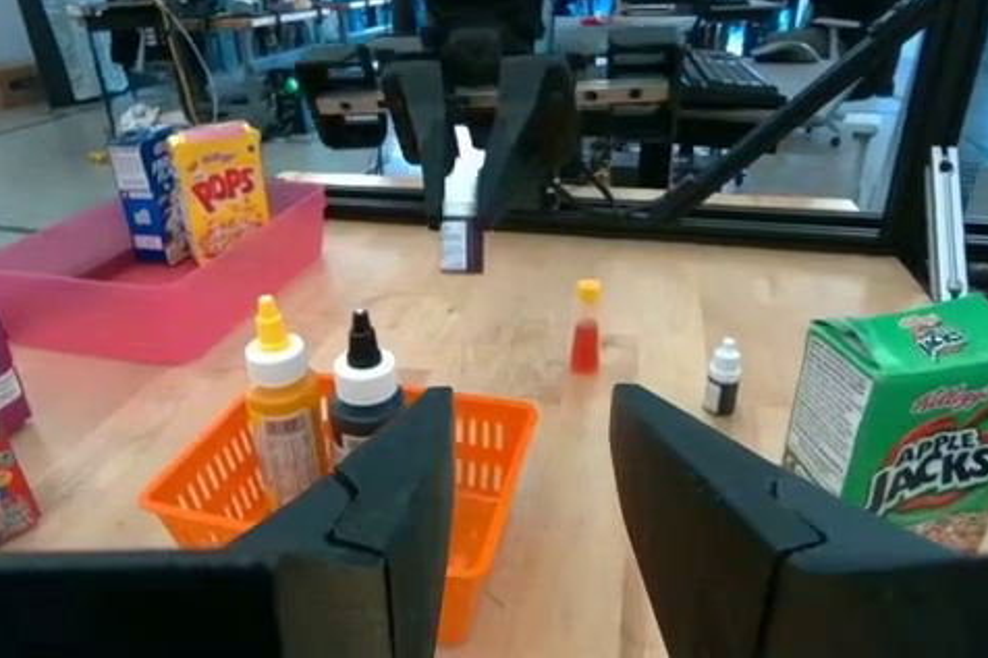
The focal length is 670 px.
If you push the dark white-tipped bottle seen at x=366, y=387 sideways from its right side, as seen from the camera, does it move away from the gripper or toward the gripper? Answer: away from the gripper
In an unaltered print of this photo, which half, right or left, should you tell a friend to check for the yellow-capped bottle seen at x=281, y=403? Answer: left
